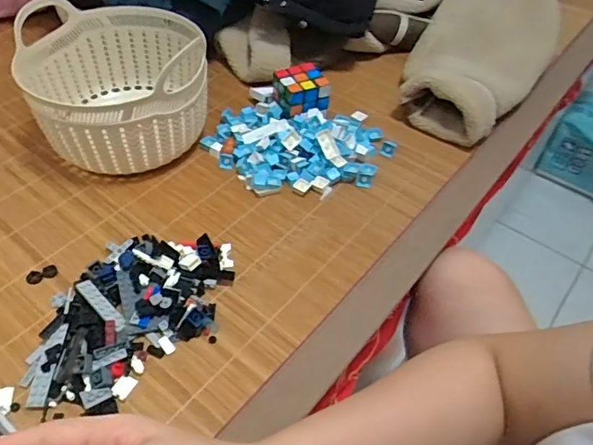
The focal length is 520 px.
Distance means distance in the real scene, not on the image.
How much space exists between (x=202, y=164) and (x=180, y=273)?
190 millimetres

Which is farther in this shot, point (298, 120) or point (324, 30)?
point (324, 30)

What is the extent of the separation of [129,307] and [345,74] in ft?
1.647

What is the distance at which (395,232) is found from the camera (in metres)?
0.611

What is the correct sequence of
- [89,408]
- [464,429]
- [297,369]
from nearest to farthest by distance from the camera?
[464,429], [89,408], [297,369]

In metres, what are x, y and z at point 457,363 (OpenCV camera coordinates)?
(0.115, 0.100, 0.374)

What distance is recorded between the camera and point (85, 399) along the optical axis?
44.2cm

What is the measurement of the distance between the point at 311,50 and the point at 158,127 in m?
0.361

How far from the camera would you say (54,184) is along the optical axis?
0.628m

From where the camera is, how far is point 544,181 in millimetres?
1405

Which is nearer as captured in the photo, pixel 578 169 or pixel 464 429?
pixel 464 429

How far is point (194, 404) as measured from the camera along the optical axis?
1.498 ft

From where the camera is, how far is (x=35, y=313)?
19.95 inches

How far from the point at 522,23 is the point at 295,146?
533 mm

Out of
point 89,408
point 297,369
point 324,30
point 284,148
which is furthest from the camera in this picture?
point 324,30

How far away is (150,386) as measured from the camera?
1.518 feet

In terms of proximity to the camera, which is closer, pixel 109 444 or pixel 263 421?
pixel 109 444

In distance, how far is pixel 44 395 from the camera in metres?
0.450

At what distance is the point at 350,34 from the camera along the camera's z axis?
2.663ft

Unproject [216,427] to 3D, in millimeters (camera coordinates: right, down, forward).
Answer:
(-70, 178, 446)

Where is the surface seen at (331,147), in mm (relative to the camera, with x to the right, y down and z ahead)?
(45, -96, 665)

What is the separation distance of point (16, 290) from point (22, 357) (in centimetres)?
7.8

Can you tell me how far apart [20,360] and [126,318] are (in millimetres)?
102
